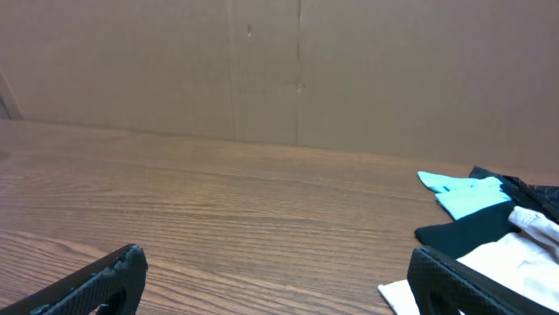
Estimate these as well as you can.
sideways and up-down gripper shift to the fabric at <515, 261> (cm; use signs: + is right and down): (26.1, 16.1)
